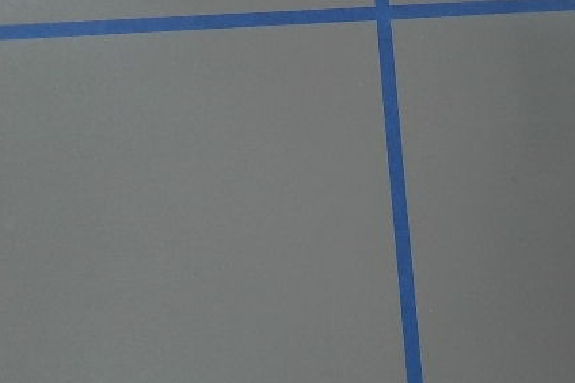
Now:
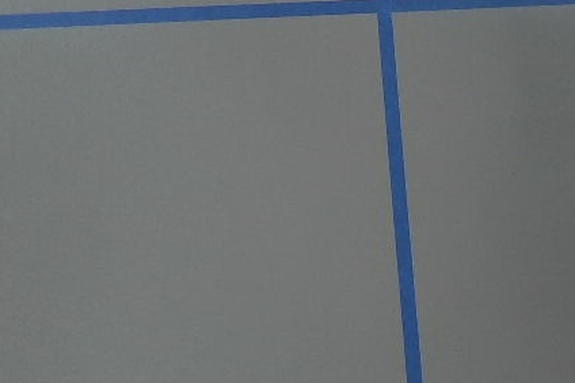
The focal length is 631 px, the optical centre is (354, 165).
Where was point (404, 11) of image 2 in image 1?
[404, 18]
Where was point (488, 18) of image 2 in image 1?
[488, 24]
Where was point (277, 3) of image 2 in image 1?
[276, 11]
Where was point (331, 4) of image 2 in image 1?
[331, 12]
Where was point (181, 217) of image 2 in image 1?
[182, 226]
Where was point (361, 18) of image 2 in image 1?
[361, 25]
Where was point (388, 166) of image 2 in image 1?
[388, 173]
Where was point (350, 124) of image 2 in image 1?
[350, 131]
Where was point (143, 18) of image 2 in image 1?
[143, 27]
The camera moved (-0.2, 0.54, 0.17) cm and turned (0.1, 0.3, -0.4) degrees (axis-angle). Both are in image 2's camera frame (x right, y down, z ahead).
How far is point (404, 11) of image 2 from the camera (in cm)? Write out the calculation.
Same point in image 1: (404, 18)
Lens distortion: small
Without the rotation = (404, 18) rotated by (-0.1, -0.3, 0.4) degrees = (402, 20)
Disparity in y = 20 - 11 = 9 px, too small to triangulate
Estimated depth ≈ 43.2 cm
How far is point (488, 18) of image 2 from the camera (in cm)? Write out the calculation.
Same point in image 1: (488, 24)
Lens distortion: small
Without the rotation = (488, 24) rotated by (-0.1, -0.3, 0.4) degrees = (485, 26)
Disparity in y = 26 - 18 = 8 px, too small to triangulate
Estimated depth ≈ 43.5 cm
